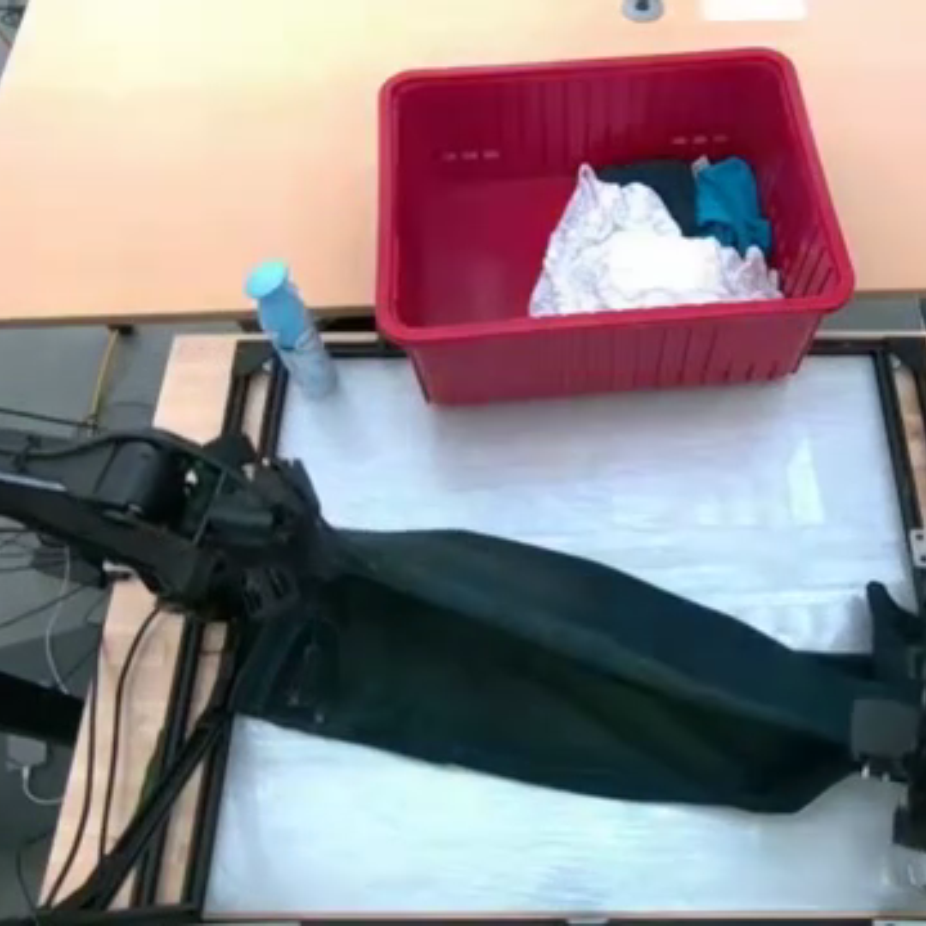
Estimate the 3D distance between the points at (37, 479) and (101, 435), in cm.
6.5
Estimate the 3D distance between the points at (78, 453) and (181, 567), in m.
0.274
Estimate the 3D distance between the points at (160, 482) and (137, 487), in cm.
1.7
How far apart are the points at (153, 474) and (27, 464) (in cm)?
11.3
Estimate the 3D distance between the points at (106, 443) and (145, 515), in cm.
6.7
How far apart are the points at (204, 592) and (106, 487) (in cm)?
32.0
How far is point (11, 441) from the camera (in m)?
0.655
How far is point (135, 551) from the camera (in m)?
0.860
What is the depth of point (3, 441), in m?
0.656
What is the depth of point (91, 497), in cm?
61.7
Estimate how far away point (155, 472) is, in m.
0.623
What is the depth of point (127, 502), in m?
0.609
